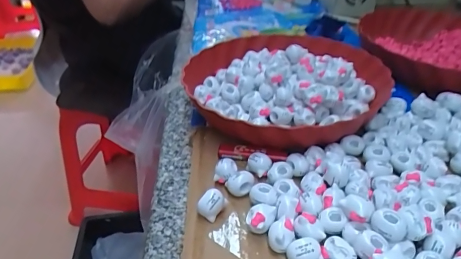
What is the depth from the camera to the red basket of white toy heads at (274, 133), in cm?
46.1
